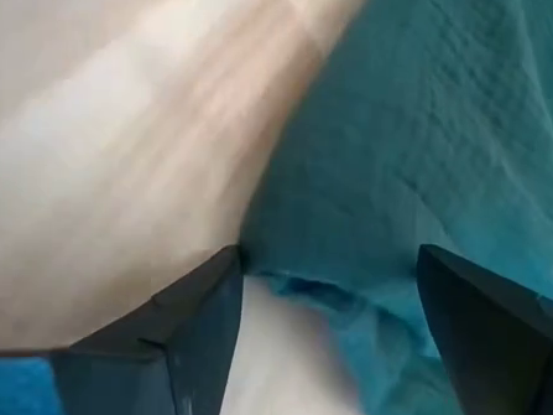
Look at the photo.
(1) Tell me if the point at (382, 405) is nearer to the camera than 7 cm.
[A] No [B] Yes
Solution: [A] No
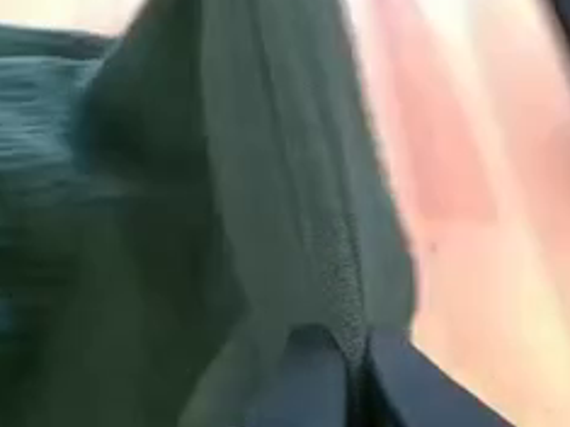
(2) Tell me if the point at (61, 149) is nearer to the camera than 55 cm.
[A] No [B] Yes
Solution: [B] Yes
